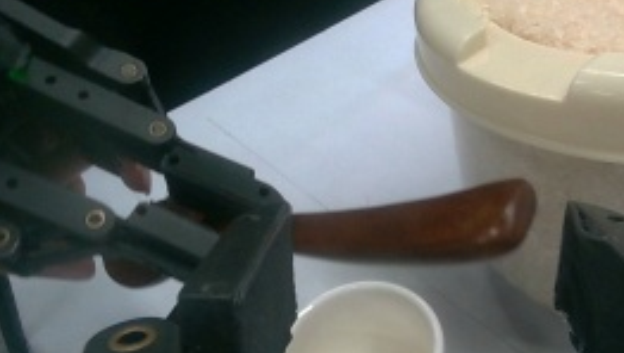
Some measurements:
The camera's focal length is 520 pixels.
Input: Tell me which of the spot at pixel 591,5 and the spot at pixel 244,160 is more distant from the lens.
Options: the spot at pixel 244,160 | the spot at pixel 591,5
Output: the spot at pixel 244,160
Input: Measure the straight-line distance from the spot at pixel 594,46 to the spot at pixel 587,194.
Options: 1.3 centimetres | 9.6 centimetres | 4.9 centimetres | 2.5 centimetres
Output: 4.9 centimetres
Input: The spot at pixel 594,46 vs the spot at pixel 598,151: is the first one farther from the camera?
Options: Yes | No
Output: Yes
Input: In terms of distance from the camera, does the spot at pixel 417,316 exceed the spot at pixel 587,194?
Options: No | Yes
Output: Yes
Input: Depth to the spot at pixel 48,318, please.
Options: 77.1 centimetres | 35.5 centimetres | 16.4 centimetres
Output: 35.5 centimetres
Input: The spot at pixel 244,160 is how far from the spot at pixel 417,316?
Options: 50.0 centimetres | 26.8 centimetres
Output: 26.8 centimetres
